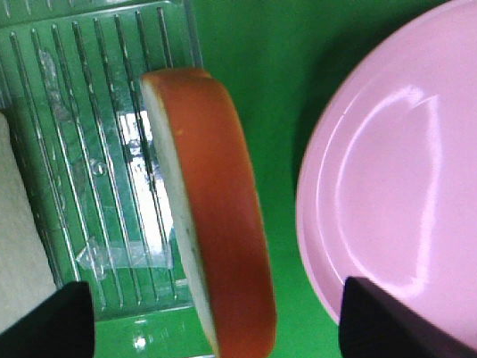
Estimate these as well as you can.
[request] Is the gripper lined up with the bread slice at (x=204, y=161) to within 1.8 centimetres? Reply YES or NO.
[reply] NO.
